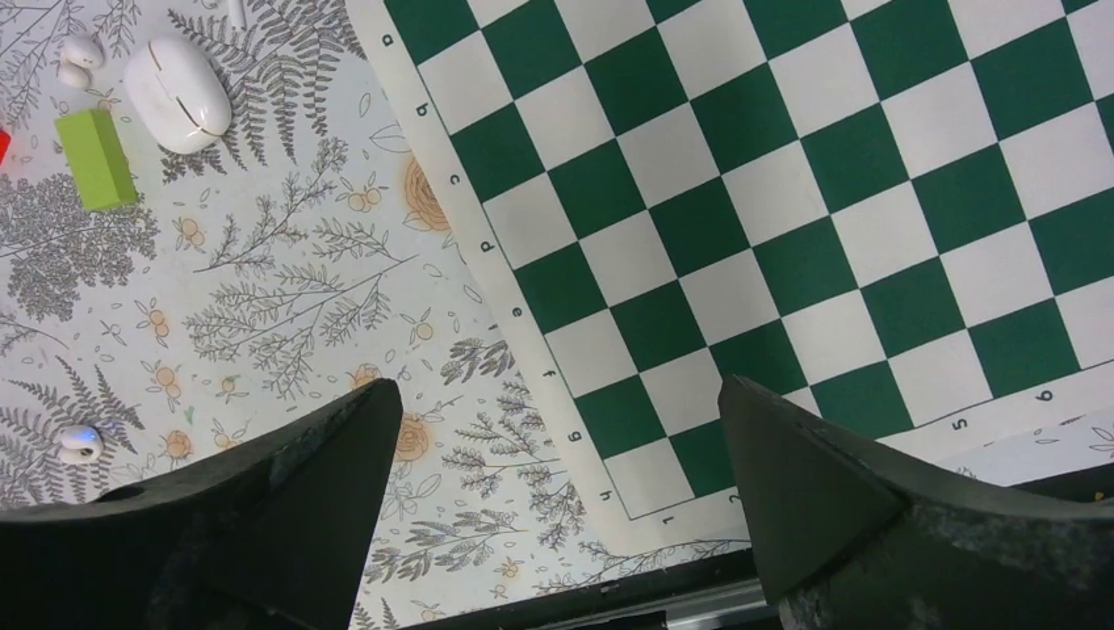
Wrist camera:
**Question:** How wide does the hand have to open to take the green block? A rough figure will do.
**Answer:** 30 millimeters

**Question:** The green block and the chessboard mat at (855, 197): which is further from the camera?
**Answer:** the green block

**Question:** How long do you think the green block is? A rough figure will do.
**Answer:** 53 millimeters

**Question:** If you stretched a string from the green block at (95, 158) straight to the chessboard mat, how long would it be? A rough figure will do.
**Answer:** 394 millimeters

